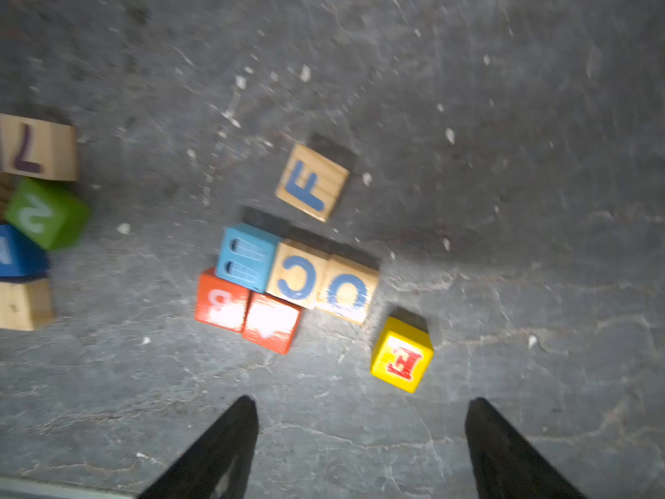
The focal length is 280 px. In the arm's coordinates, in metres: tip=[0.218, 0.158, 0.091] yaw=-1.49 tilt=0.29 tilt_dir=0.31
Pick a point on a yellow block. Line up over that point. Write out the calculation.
Yellow block: at (403, 347)
Where the gripper would land: (376, 310)
Error right in the picture ≈ 0.016 m
Error up in the picture ≈ -0.013 m
Picture right, in the arm's axes = (cos(yaw), sin(yaw)) = (cos(-1.49), sin(-1.49)) = (0.081, -0.997)
Picture up, in the arm's axes = (-sin(yaw), cos(yaw)) = (0.997, 0.081)
Move = error right × picture right + error up × picture up = 0.016 × (0.081, -0.997) + (-0.013) × (0.997, 0.081) = (-0.012, -0.017) m
New position = tip + move = (0.218, 0.158) + (-0.012, -0.017) = (0.206, 0.141) m
Distance to move = √((-0.012)² + (-0.017)²) = 0.021 m
Lined up before moving (within 0.02 m)? 0.021 ≥ 0.02, so no
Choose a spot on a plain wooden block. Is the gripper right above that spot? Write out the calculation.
Plain wooden block: at (301, 262)
Where the gripper would land: (376, 310)
Error right in the picture ≈ -0.043 m
Error up in the picture ≈ 0.032 m
Picture right, in the arm's axes = (cos(yaw), sin(yaw)) = (cos(-1.49), sin(-1.49)) = (0.081, -0.997)
Picture up, in the arm's axes = (-sin(yaw), cos(yaw)) = (0.997, 0.081)
Move = error right × picture right + error up × picture up = -0.043 × (0.081, -0.997) + 0.032 × (0.997, 0.081) = (0.028, 0.045) m
New position = tip + move = (0.218, 0.158) + (0.028, 0.045) = (0.246, 0.203) m
Distance to move = √(0.028² + 0.045²) = 0.053 m
Lined up (within 0.02 m)? 0.053 ≥ 0.02, so no
